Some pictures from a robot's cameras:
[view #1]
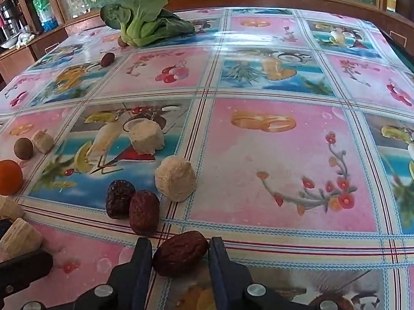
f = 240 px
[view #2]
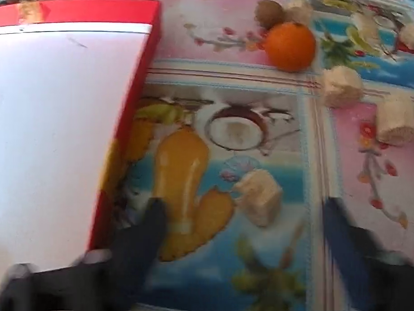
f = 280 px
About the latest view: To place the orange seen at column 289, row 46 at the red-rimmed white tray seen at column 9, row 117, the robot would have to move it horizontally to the left in the image.
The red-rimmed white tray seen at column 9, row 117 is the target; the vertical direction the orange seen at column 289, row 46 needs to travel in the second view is down.
